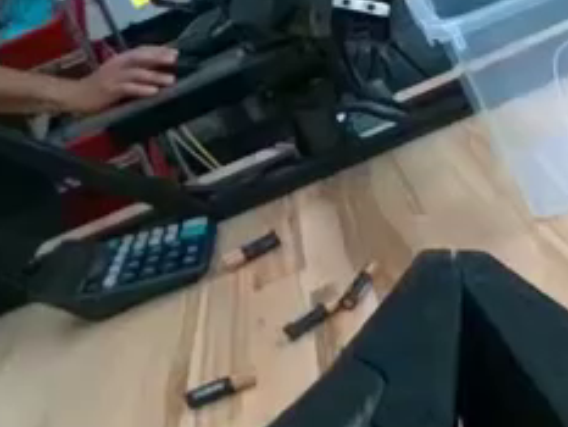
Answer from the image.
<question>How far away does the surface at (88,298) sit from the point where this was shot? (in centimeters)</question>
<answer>68.5 centimeters</answer>
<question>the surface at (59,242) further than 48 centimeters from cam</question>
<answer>Yes</answer>
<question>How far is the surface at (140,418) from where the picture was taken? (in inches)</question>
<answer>20.4 inches</answer>
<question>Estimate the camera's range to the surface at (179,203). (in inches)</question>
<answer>31.5 inches</answer>
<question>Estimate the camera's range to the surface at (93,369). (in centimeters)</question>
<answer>61.4 centimeters</answer>
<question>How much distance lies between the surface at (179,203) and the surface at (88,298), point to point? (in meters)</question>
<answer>0.152 meters</answer>
